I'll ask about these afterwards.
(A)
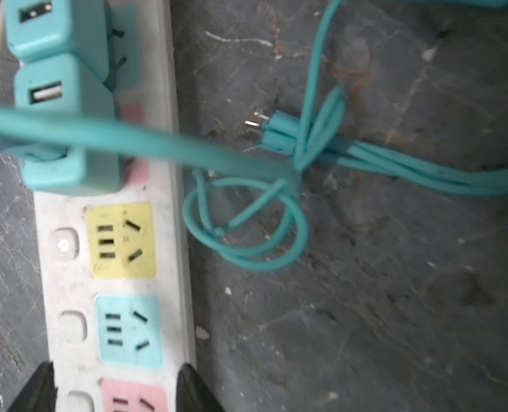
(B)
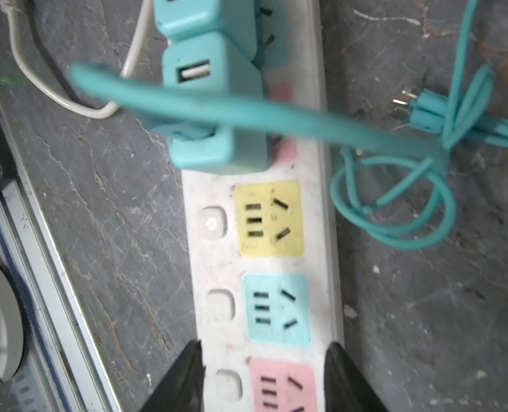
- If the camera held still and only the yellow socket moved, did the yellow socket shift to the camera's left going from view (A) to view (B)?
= no
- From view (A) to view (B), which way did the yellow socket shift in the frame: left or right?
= right
